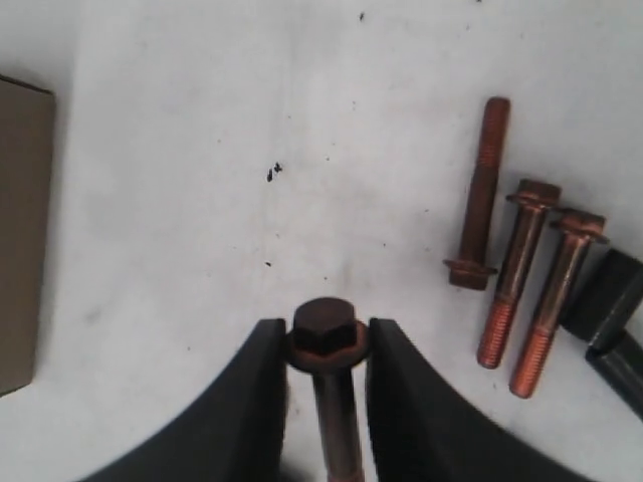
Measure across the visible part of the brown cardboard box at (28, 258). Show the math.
Actual size ≈ 14.8 cm
Edges: (28, 84), (28, 384)
Apparent size = 384 - 84 = 300 px
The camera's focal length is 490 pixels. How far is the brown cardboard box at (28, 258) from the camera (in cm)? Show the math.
Depth = focal length * actual size / apparent size = 490 * 14.8 / 300 = 24.2 cm
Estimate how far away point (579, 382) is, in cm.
20.2
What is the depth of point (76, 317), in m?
0.258
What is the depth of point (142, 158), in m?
0.248
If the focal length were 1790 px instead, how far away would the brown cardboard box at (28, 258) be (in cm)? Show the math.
Depth = focal length * actual size / apparent size = 1790 * 14.8 / 300 = 88.3 cm
